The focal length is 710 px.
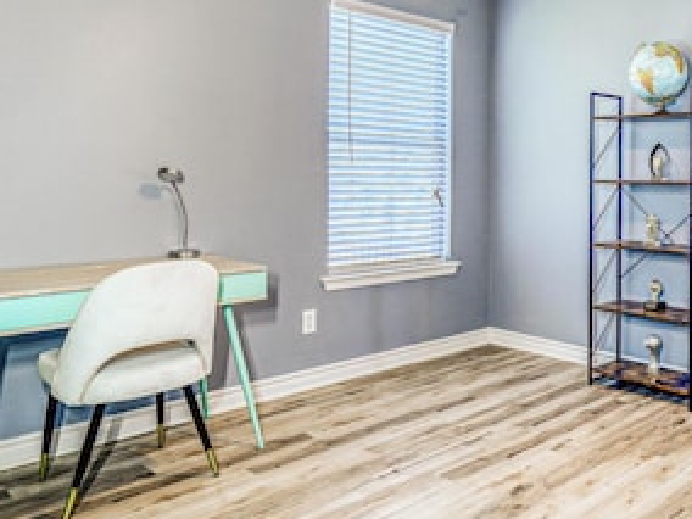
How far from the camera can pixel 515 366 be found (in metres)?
4.16

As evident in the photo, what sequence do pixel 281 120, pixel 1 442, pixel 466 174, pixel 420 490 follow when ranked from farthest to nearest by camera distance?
pixel 466 174 > pixel 281 120 > pixel 1 442 > pixel 420 490

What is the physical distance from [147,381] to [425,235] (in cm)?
214

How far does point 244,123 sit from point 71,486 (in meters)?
1.73

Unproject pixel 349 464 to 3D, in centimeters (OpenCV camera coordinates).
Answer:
(4, 81, 293)

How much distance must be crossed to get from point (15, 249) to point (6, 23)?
0.87 m

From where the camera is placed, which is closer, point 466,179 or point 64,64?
point 64,64

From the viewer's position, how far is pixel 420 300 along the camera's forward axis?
4.37 metres

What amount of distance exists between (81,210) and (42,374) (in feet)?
2.39

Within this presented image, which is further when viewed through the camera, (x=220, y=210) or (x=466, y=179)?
(x=466, y=179)

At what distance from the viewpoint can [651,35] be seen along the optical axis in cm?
358

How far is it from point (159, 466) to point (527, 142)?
274 cm

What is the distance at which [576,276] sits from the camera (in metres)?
4.12

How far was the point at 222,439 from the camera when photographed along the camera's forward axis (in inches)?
130

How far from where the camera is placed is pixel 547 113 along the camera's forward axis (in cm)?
422

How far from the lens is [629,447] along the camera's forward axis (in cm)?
284

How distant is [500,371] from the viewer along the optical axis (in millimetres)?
4069

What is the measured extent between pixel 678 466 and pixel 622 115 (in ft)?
6.29

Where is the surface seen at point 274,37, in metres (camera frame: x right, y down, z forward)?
(-0.33, -1.12, 3.69)

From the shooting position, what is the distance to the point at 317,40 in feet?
12.6

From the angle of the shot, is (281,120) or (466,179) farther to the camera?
(466,179)

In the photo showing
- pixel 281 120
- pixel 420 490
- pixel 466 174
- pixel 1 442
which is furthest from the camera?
pixel 466 174

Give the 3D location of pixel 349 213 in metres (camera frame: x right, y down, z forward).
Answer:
(0.05, -0.26, 4.06)
